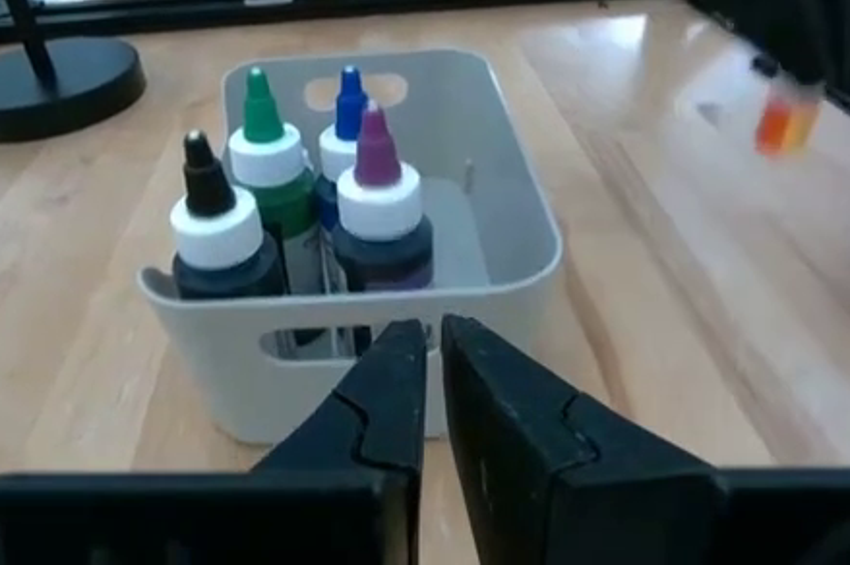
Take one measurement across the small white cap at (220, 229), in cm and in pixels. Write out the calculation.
True size ≈ 2.8 cm
Edge pixels: (174, 240), (261, 220)
Size in pixels = √((261 − 174)² + (240 − 220)²) = 89 px
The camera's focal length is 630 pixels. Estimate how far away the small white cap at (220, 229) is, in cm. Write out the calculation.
Depth = focal length × true size / size in pixels = 630 × 2.8 / 89 = 19.8 cm
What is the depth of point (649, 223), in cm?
35.3
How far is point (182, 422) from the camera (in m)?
0.26
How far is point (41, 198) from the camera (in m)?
0.41
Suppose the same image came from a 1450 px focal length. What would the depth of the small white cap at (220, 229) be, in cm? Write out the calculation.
Depth = focal length × true size / size in pixels = 1450 × 2.8 / 89 = 45.6 cm
